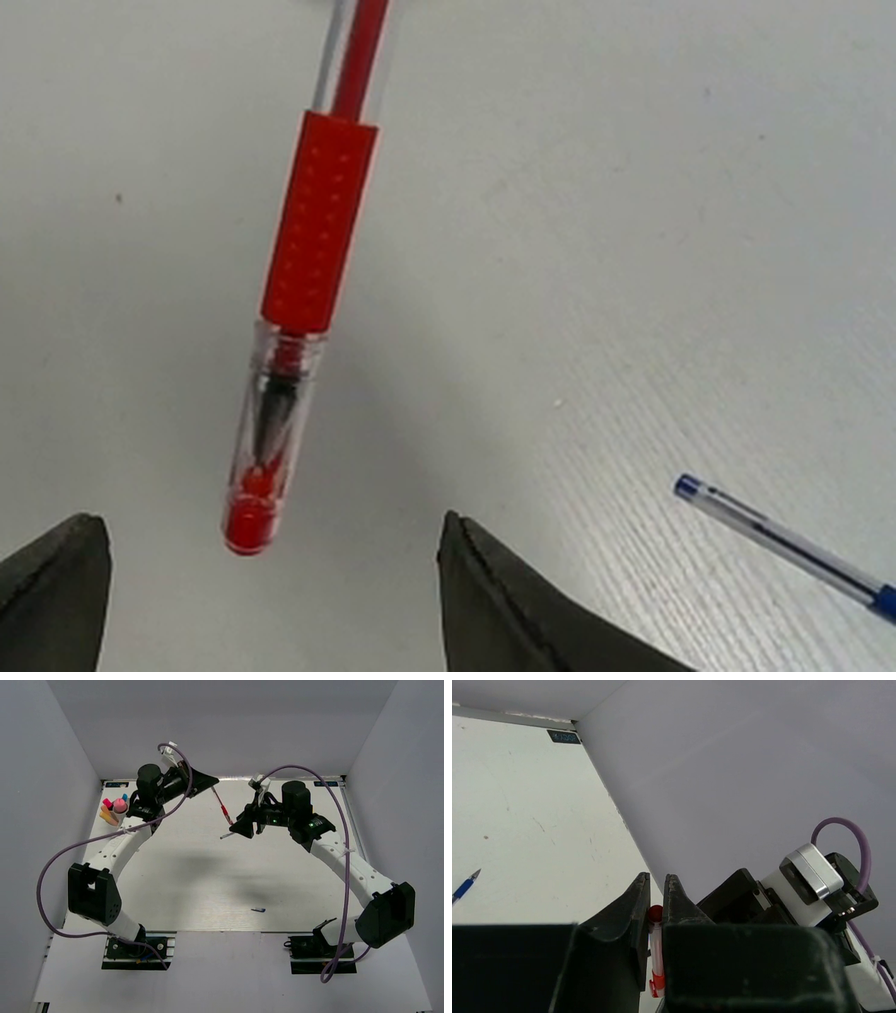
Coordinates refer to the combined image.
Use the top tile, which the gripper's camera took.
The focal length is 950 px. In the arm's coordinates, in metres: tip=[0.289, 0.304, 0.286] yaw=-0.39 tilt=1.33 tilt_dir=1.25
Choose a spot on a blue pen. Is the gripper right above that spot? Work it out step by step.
Blue pen: pixel (843, 579)
Going straight down, the gripper lands at: (272, 539)
Offset right in the picture ~ 0.151 m
Offset up in the picture ~ 0.056 m (measured in the arm's xy plane; from this camera angle, the point appears below the landing spot)
Picture right, in the arm's axes = (cos(yaw), sin(yaw)) = (cos(-0.39), sin(-0.39)) = (0.925, -0.380)
Picture up, in the arm's axes = (-sin(yaw), cos(yaw)) = (0.380, 0.925)
Move = offset right * picture right + offset up * picture up = 0.151 * (0.925, -0.380) + 0.056 * (0.380, 0.925) = (0.161, -0.006) m
New position = tip + move = (0.289, 0.304) + (0.161, -0.006) = (0.450, 0.298) m
Distance to move = sqrt(0.161**2 + (-0.006)**2) = 0.161 m
Lined up (within 0.02 m)? 0.161 >= 0.02, so no
